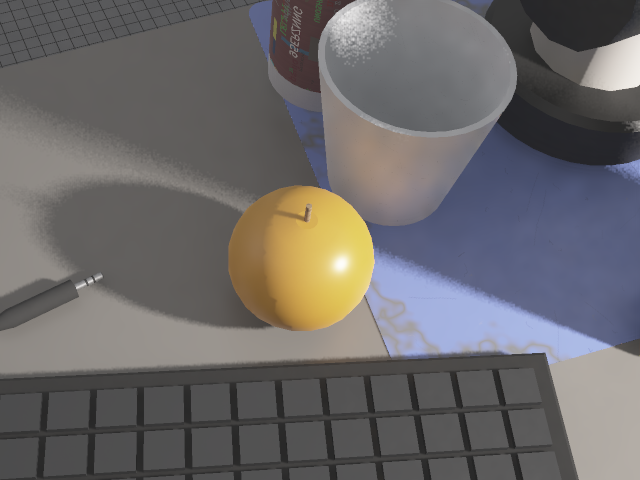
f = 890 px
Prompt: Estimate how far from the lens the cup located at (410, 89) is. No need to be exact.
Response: 46 cm

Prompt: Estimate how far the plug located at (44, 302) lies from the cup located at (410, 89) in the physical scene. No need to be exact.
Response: 21 cm

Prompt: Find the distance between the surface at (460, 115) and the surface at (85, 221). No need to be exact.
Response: 19 cm

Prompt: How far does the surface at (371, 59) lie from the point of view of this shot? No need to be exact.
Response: 44 cm

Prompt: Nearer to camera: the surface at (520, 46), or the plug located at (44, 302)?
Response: the plug located at (44, 302)

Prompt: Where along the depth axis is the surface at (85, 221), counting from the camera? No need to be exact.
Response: 43 cm

